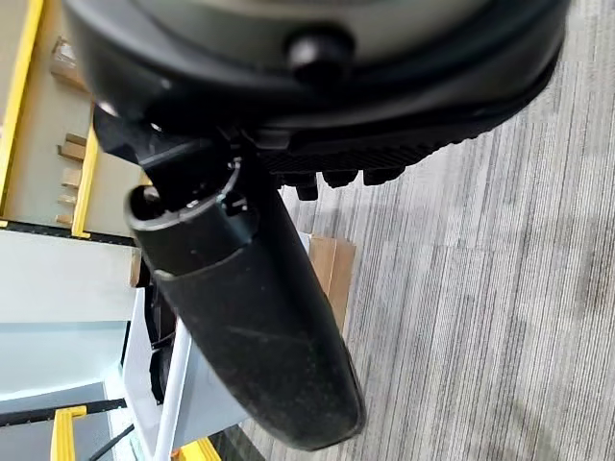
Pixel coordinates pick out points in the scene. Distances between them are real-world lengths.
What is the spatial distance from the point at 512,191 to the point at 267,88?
2.192 ft

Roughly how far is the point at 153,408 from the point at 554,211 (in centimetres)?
93.6

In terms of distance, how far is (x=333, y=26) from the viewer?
0.163 ft

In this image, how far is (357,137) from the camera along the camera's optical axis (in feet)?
0.216

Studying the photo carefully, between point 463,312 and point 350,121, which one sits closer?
point 350,121

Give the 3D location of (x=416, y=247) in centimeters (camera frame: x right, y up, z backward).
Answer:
(27.4, -1.6, -71.5)

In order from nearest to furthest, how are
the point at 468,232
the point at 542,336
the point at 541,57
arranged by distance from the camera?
the point at 541,57, the point at 542,336, the point at 468,232

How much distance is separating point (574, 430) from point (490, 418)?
127 mm

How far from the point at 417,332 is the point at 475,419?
189 millimetres

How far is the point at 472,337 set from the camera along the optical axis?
1.945 ft

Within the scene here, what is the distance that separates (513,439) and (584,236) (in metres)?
0.376

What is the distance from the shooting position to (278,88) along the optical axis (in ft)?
0.179

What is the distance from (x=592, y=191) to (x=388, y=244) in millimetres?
406

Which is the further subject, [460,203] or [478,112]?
[460,203]

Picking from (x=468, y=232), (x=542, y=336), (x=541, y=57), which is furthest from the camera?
(x=468, y=232)

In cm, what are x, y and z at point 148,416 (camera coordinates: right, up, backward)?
(-35.6, -39.9, -66.0)

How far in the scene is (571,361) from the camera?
1.552 ft

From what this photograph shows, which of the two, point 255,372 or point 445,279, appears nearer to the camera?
point 255,372

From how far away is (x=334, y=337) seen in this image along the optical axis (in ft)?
0.258

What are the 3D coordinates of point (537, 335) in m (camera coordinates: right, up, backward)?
(0.412, -0.168, -0.513)

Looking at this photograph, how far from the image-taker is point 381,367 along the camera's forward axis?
74.4 cm

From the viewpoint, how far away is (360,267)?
33.02 inches

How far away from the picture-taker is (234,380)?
0.238 ft
